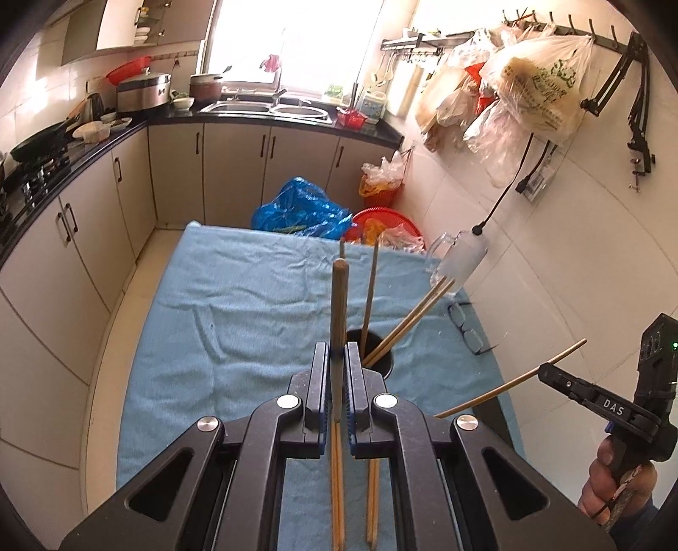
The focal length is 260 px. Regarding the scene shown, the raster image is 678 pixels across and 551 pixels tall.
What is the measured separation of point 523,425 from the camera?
48.2 cm

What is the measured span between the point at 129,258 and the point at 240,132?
912 millimetres

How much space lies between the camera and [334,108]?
1476mm

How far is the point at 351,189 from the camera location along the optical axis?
147.7 cm

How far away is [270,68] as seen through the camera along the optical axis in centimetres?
110.3

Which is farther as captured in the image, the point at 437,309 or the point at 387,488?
the point at 437,309

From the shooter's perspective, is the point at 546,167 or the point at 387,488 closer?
the point at 387,488

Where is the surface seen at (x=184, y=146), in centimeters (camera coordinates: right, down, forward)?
(-82.4, -73.9, 109.2)

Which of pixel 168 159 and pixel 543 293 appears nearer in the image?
pixel 543 293

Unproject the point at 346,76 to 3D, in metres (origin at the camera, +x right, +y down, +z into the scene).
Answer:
(0.064, -1.432, 1.395)

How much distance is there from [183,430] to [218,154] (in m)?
1.35

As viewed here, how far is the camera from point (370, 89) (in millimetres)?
1352

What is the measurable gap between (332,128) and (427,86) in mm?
542

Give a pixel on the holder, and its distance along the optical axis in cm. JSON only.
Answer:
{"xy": [385, 362], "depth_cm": 33.2}

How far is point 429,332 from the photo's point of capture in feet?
1.66

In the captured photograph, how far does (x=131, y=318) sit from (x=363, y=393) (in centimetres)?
140.9

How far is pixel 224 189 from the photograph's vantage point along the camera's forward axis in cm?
134.9

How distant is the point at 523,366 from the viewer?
53.4cm
